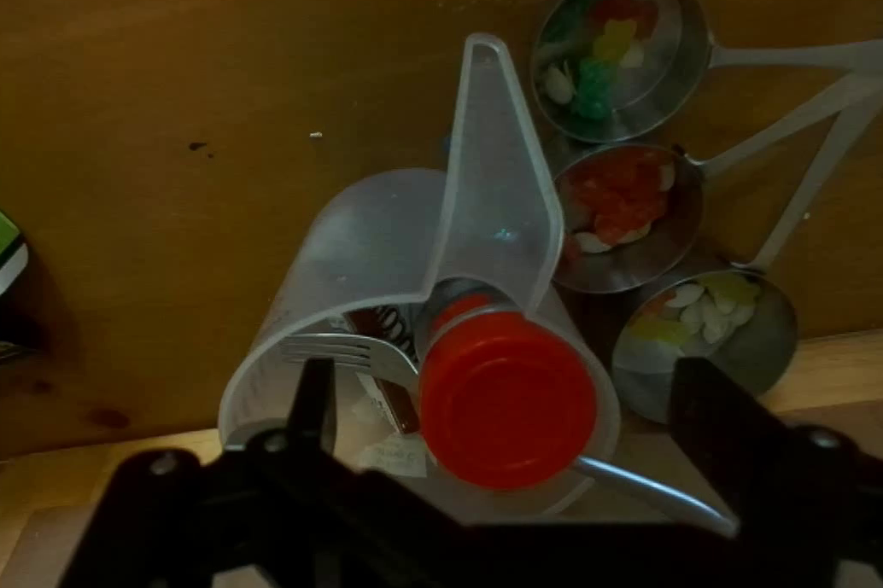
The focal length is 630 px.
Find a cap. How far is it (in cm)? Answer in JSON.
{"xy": [508, 422], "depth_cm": 18.5}
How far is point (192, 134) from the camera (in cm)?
28.2
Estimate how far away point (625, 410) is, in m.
0.338
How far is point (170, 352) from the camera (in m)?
0.361
